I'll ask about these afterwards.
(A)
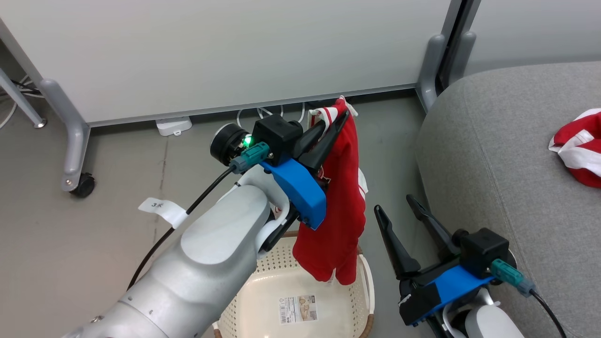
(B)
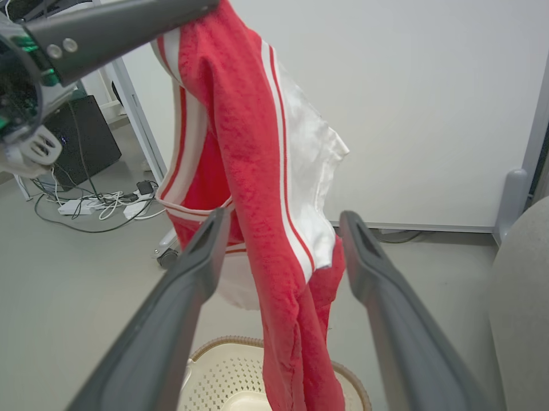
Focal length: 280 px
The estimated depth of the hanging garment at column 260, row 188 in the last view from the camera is 12 centimeters.
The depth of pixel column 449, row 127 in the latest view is 58 centimeters.
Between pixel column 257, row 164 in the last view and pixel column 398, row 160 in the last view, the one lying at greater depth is pixel column 398, row 160 in the last view.
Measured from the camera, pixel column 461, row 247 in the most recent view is 73 centimeters away.
